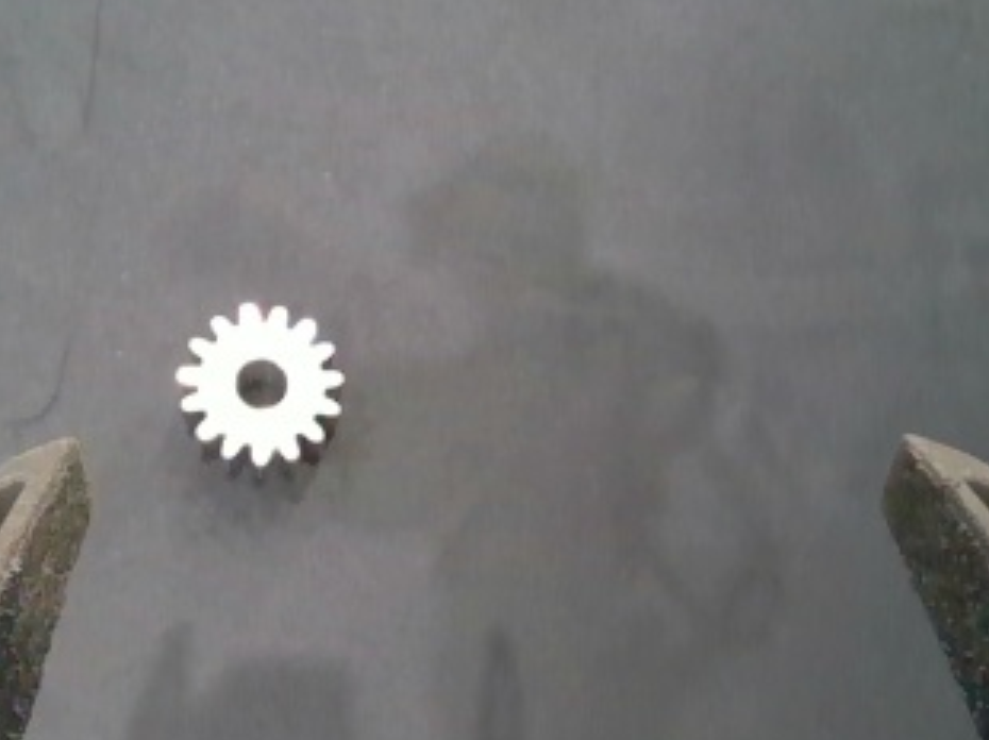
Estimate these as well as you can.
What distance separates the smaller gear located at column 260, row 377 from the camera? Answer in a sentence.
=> In this image, the depth of the smaller gear located at column 260, row 377 is roughly 33 cm.
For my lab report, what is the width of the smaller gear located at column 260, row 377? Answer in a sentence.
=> The smaller gear located at column 260, row 377 measures 5 cm across.
